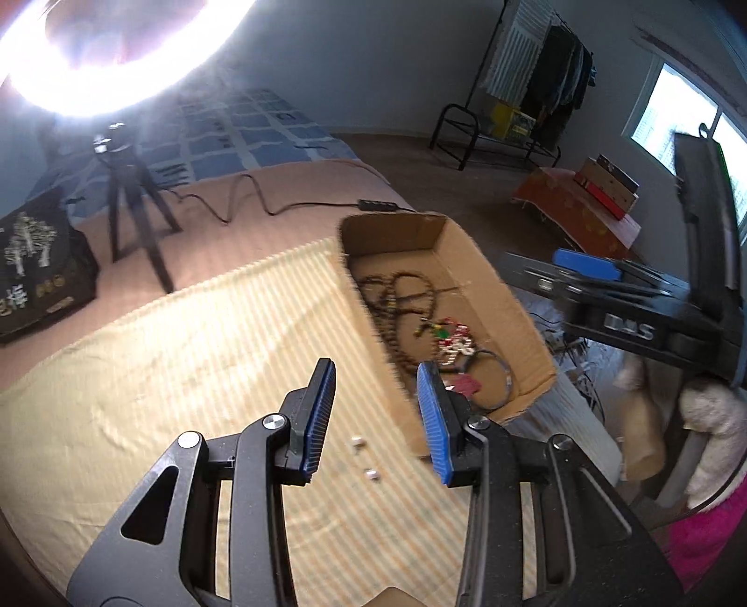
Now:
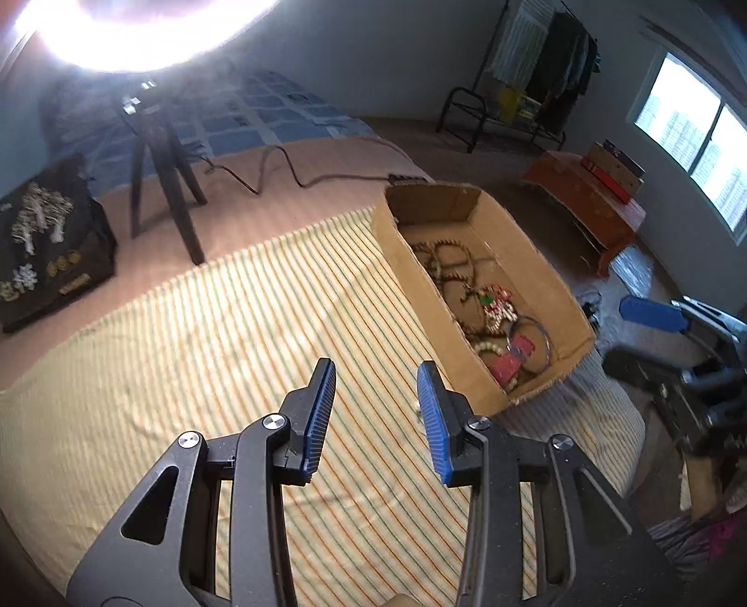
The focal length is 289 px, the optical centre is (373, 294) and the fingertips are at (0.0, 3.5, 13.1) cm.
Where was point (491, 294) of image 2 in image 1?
[448, 327]
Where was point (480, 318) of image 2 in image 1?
[433, 353]
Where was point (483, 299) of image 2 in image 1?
[438, 333]
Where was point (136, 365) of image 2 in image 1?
[109, 384]
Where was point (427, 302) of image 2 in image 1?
[368, 339]
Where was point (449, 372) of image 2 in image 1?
[392, 408]
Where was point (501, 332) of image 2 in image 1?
[454, 368]
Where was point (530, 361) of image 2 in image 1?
[481, 398]
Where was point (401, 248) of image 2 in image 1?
[347, 283]
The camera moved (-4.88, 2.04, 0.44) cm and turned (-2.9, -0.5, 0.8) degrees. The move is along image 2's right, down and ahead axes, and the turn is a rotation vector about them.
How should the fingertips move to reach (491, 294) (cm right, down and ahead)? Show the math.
Same point in image 1: (448, 327)
Lens distortion: too large to triangulate
Depth by eye ≈ 31.6 cm
Right of the camera ≈ 13.7 cm
Down from the camera ≈ 0.0 cm
Offset = (right, down, depth) − fingertips = (13.7, 0.0, 31.6) − (0.0, 3.5, 13.1) = (13.7, -3.5, 18.5) cm
Between the fingers? no
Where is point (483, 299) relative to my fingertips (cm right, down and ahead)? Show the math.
Same point in image 1: (438, 333)
Lens distortion: too large to triangulate
Depth by eye ≈ 30.9 cm
Right of the camera ≈ 12.4 cm
Down from the camera ≈ 0.6 cm
Offset = (right, down, depth) − fingertips = (12.4, 0.6, 30.9) − (0.0, 3.5, 13.1) = (12.4, -2.9, 17.8) cm
Between the fingers? no
